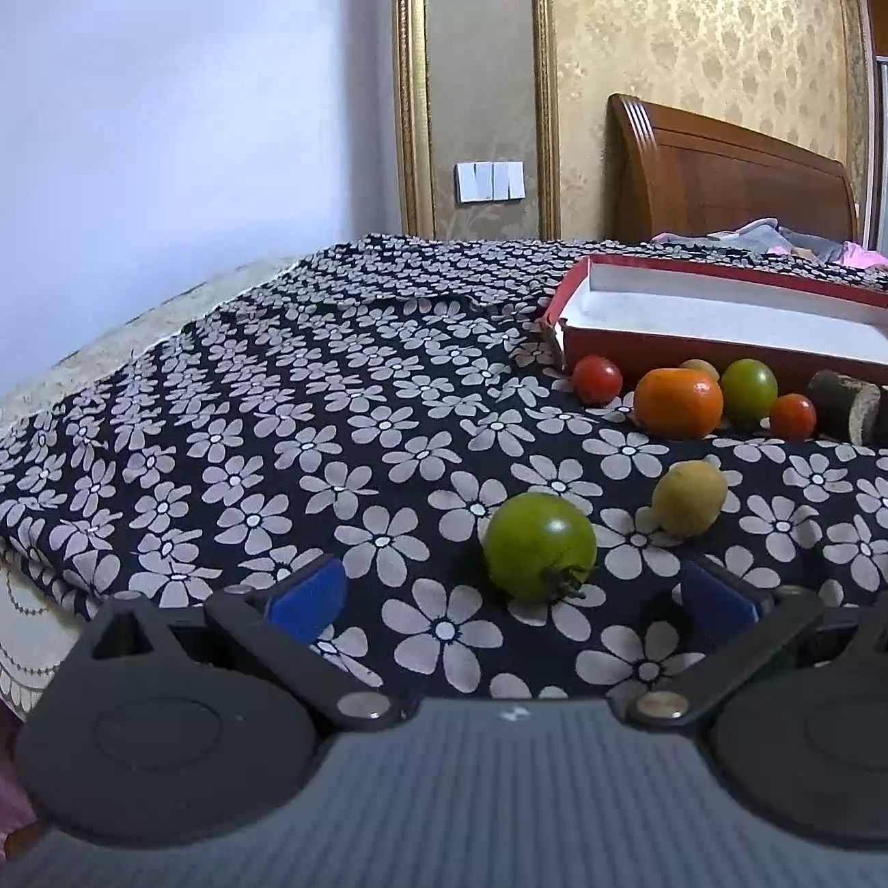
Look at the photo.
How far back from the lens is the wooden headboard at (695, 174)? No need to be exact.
~1.33m
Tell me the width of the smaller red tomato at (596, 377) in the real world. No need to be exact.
~0.03m
